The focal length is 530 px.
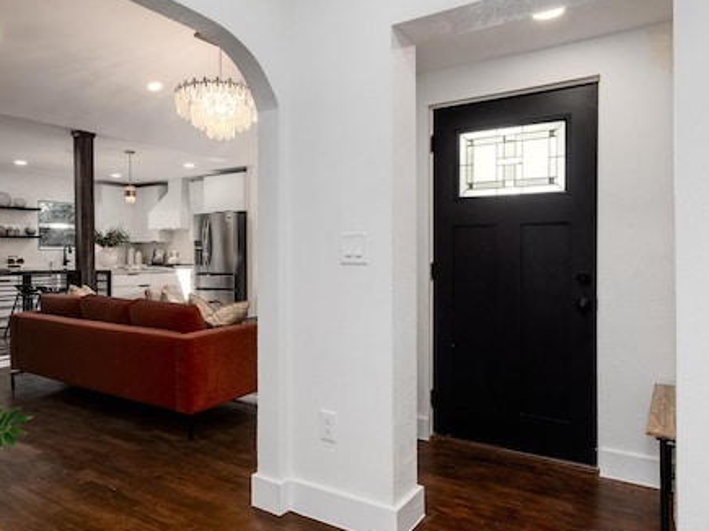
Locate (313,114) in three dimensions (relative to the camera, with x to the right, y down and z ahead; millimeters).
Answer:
(-187, -672, 2372)

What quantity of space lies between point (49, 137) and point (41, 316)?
2708 mm

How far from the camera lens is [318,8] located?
2374 mm

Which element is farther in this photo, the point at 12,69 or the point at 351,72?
the point at 12,69

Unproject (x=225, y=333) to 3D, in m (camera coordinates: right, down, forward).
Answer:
(-0.89, 0.46, 3.62)

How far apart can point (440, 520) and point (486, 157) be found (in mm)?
2058

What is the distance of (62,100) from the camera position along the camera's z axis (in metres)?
4.45

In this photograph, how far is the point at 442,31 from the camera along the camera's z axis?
2264mm

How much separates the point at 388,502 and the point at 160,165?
707cm

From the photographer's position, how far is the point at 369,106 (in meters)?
2.24

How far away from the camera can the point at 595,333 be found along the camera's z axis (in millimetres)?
3029

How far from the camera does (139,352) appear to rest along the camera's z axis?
11.7 feet

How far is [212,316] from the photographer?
3.79 m

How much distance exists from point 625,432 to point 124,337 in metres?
3.15

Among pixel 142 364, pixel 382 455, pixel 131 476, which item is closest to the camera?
pixel 382 455

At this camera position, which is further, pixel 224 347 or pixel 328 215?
pixel 224 347

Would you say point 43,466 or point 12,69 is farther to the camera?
point 12,69

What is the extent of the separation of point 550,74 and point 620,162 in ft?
2.06

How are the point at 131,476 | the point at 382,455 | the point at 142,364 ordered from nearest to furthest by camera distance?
the point at 382,455, the point at 131,476, the point at 142,364

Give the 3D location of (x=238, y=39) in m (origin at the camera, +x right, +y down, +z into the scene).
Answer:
(-0.48, -0.93, 2.18)

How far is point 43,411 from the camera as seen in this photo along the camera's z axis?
3.91 meters

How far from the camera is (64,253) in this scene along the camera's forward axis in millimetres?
9189

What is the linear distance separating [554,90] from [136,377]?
3209 mm
